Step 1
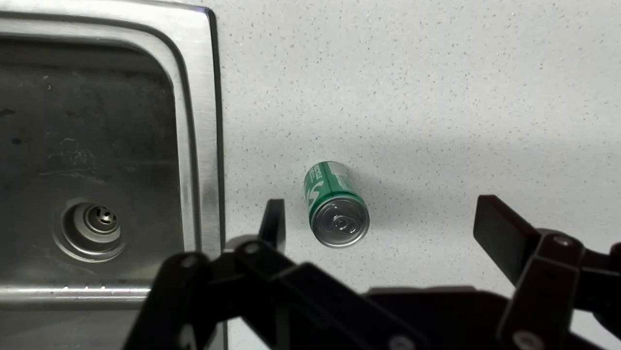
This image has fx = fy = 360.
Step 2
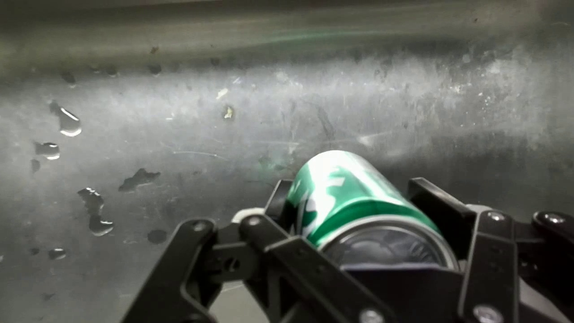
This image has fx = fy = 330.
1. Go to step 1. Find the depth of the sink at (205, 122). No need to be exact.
15 inches.
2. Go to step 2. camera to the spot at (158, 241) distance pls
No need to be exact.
9 inches.
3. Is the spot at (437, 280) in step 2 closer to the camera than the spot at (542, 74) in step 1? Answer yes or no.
Yes.
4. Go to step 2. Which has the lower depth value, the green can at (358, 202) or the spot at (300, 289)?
The spot at (300, 289).
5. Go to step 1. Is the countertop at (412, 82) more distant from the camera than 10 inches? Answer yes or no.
Yes.
